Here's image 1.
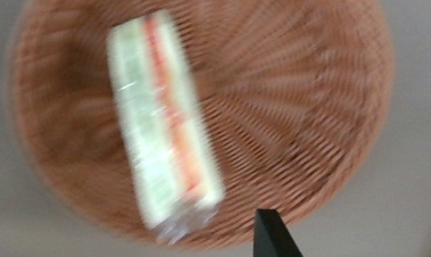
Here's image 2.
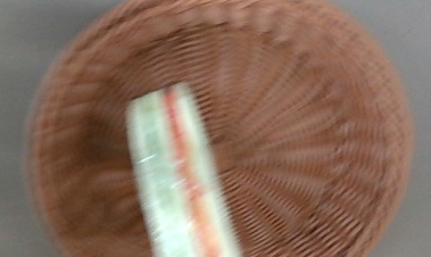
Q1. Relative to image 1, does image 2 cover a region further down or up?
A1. up

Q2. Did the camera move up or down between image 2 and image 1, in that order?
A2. down

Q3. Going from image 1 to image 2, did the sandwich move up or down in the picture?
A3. down

